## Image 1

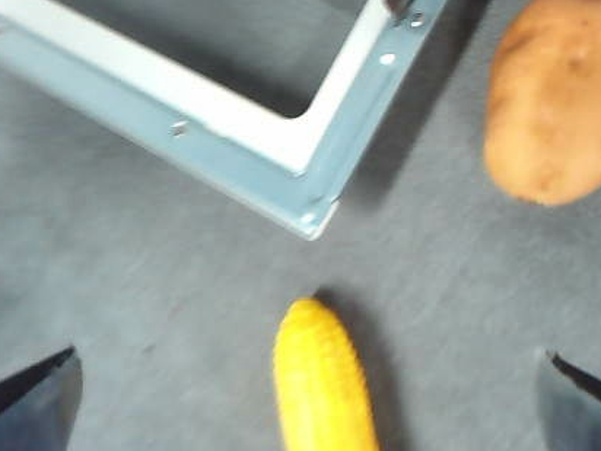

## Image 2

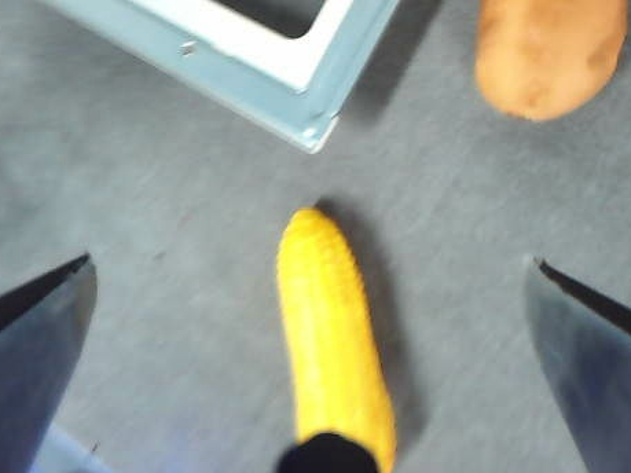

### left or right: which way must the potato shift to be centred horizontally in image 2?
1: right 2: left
2: left

